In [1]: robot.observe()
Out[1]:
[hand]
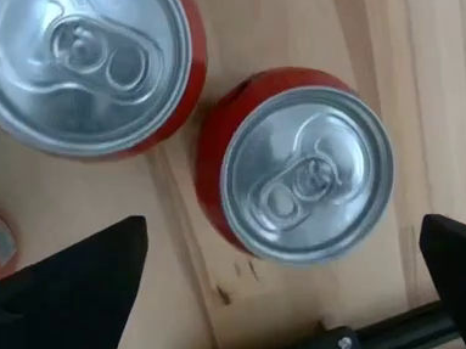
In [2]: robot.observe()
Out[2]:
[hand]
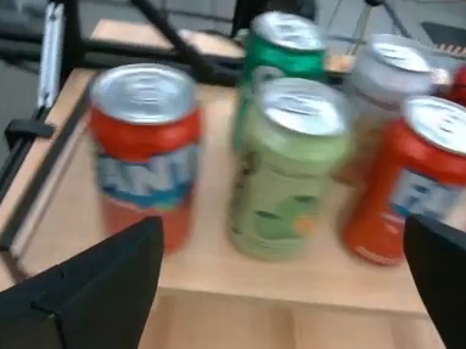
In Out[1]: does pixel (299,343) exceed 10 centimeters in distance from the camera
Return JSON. {"answer": true}
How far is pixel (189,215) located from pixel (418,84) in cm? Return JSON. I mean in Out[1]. {"answer_cm": 16.5}
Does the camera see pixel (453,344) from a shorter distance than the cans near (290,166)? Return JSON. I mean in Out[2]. {"answer": true}
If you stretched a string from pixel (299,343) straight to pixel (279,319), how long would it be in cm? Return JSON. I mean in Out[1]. {"answer_cm": 2.1}
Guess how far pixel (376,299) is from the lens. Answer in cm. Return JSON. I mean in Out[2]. {"answer_cm": 28.3}
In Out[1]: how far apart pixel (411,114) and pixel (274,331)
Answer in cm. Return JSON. {"answer_cm": 17.0}
